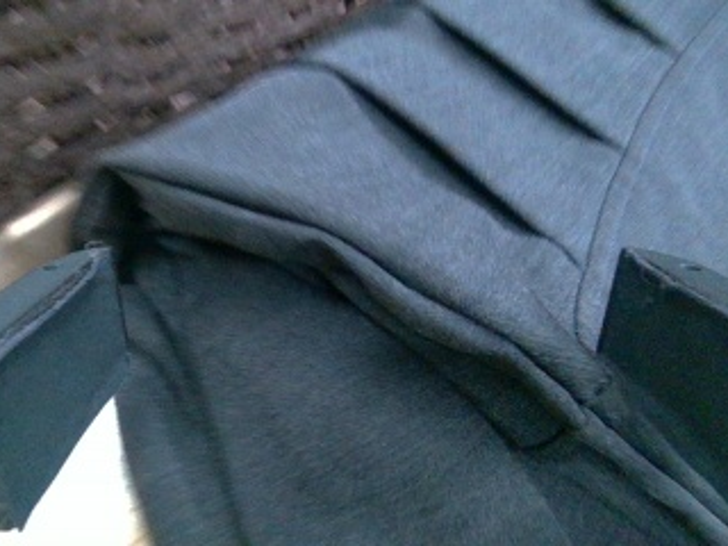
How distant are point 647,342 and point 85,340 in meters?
0.089

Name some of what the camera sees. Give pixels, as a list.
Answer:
- garment (396, 296)

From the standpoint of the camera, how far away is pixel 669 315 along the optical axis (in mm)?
79

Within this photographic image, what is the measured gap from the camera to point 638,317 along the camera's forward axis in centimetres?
8.5

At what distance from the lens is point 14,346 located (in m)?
0.058

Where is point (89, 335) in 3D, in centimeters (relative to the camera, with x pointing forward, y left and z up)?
(7.4, 4.3, -1.0)

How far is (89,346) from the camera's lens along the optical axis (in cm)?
7.4

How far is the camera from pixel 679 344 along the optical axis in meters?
0.078

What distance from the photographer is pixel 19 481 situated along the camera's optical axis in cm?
6.0

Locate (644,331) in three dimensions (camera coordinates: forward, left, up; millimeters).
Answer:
(84, -46, -10)

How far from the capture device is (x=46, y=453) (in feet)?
0.215

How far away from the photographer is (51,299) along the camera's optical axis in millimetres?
66
